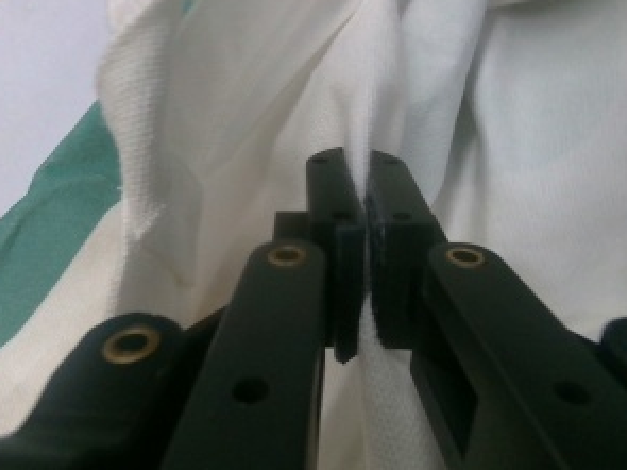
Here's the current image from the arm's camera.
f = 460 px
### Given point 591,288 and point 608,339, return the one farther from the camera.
point 591,288

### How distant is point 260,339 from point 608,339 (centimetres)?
roughly 4.9 cm

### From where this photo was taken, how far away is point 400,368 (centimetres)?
roughly 9.1 cm

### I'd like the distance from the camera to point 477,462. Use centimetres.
roughly 6.6 cm

